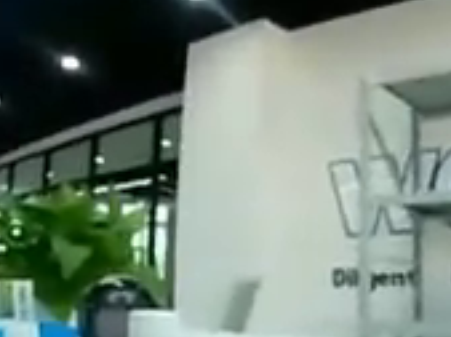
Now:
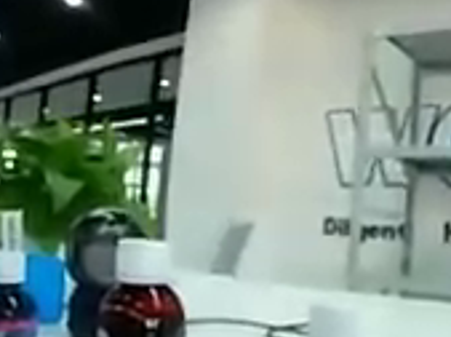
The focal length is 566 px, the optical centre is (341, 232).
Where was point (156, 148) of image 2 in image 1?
[161, 208]
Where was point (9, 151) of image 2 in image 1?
[15, 219]
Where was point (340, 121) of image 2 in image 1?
[342, 172]
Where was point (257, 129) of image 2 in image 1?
[260, 185]
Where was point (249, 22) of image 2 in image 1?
[245, 78]
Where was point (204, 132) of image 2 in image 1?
[207, 190]
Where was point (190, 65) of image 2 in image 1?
[190, 124]
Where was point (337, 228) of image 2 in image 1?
[346, 279]
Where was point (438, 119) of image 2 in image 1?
[440, 163]
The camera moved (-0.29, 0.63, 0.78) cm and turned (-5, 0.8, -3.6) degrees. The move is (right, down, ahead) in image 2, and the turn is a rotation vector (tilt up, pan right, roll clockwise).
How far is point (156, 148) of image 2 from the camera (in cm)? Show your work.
In image 1: (161, 208)
Lens distortion: too large to triangulate
Estimated depth ~ 434.0 cm
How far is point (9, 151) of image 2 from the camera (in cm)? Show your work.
In image 1: (15, 219)
Lens distortion: too large to triangulate
Estimated depth ~ 81.6 cm
